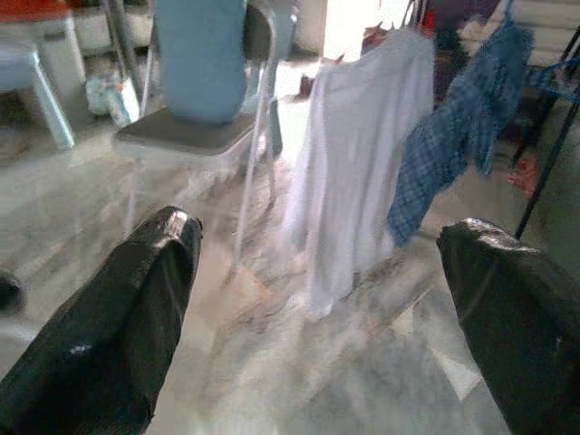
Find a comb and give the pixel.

Comb not visible.

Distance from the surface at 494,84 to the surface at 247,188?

About 67.6 cm.

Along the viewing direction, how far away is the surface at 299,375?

About 87.7 cm.

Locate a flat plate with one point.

No flat plate in this image.

